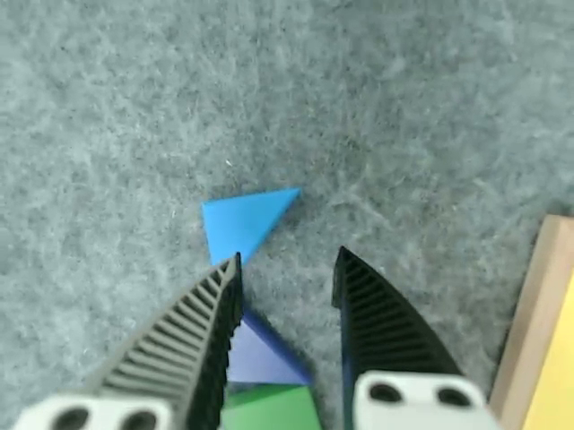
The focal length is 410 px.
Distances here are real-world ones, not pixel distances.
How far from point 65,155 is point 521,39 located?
15.9 centimetres

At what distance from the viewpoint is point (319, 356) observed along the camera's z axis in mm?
157

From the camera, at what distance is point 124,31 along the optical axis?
0.134 m

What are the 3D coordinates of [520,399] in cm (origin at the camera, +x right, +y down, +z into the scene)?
(9.1, 7.1, 15.2)

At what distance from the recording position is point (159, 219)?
14.3 cm

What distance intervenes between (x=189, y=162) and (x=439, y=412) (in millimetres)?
105

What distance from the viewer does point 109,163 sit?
0.460 ft

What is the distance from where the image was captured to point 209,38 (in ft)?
0.445

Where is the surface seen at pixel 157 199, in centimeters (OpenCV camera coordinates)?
(-4.2, -0.4, 14.2)

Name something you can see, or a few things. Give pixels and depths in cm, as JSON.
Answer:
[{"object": "light blue triangle", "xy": [241, 220], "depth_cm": 13.5}]

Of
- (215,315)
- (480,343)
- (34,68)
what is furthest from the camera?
(480,343)

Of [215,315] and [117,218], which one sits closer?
[215,315]

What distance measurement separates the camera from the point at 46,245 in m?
0.144

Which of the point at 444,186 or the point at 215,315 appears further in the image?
the point at 444,186

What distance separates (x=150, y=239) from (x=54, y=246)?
0.110 feet

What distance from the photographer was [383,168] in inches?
5.67

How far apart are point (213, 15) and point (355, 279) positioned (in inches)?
3.78

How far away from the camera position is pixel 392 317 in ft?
0.319
